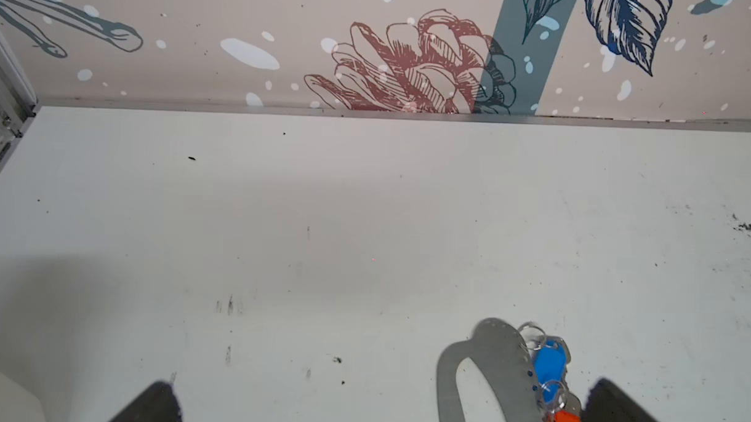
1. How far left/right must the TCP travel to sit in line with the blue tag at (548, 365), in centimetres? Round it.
Right by 14 cm.
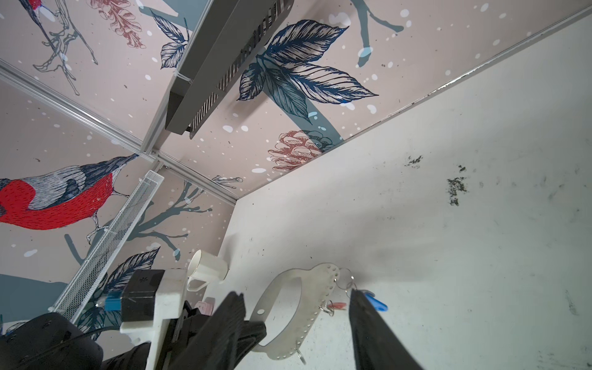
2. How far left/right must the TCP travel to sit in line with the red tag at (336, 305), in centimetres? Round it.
Right by 8 cm.
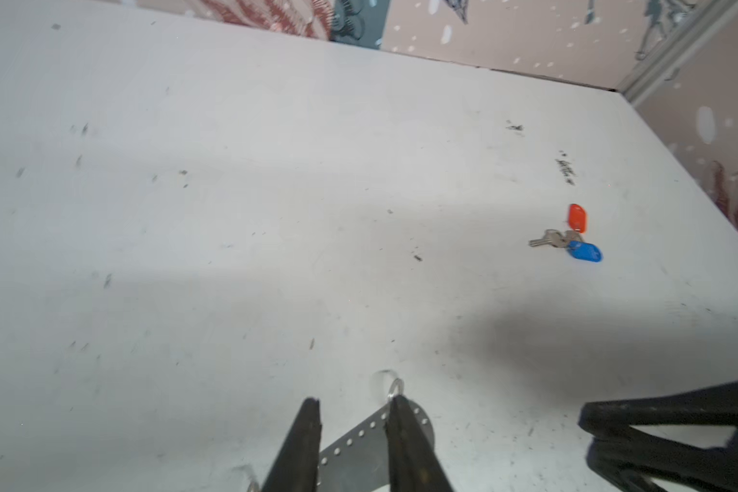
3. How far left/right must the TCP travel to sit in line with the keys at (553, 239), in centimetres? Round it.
Right by 24 cm.
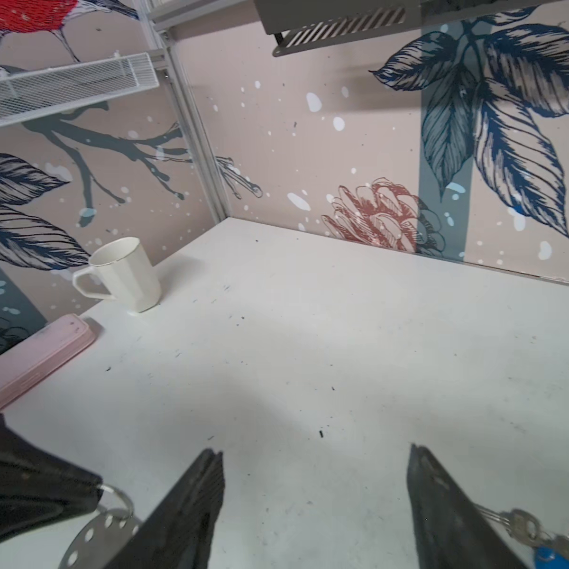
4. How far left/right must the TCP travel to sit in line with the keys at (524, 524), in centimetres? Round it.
Right by 17 cm.
